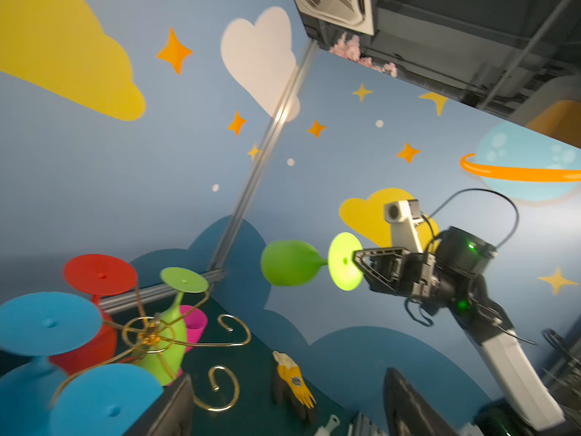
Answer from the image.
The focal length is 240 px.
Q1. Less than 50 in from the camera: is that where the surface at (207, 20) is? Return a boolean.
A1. true

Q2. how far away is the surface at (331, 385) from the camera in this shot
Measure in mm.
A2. 835

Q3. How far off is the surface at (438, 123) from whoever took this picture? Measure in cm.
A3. 74.0

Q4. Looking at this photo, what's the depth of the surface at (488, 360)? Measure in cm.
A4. 38.8

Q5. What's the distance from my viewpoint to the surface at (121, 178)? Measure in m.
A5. 0.514

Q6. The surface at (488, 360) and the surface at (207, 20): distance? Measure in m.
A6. 0.773

